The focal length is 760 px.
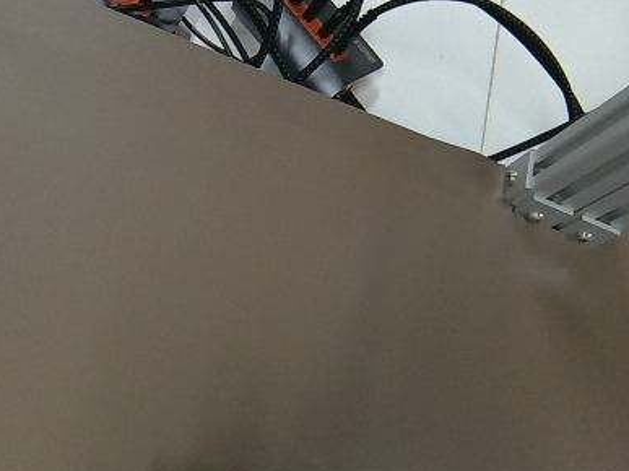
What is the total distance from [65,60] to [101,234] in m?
0.093

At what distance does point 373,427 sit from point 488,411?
0.210 ft

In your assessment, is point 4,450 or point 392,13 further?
point 392,13

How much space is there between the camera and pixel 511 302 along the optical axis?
0.408 metres

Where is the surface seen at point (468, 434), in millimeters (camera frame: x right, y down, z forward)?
(73, 95, 369)

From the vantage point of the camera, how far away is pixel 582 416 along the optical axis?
1.307 ft

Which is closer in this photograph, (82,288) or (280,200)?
(82,288)

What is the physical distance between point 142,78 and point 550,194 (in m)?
0.218

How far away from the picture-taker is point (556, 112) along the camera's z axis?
1.756 feet

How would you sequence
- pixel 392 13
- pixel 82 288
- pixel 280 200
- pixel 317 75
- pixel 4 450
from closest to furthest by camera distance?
1. pixel 4 450
2. pixel 82 288
3. pixel 280 200
4. pixel 317 75
5. pixel 392 13

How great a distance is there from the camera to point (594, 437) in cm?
39.6

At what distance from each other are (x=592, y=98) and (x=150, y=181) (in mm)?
342

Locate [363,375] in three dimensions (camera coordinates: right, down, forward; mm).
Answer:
(23, 66, 360)

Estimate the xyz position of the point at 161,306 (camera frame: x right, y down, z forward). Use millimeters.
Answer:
(-69, 32, 335)

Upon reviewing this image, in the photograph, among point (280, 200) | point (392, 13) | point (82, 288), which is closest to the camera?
point (82, 288)

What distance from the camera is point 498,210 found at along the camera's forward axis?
423 mm

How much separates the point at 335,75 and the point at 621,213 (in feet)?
0.583

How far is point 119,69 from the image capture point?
37.2 centimetres

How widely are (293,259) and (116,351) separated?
0.098m

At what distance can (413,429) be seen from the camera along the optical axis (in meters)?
0.359

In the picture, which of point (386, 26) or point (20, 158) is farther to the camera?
point (386, 26)

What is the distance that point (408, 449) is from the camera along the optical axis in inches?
13.90

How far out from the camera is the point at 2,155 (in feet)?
1.099
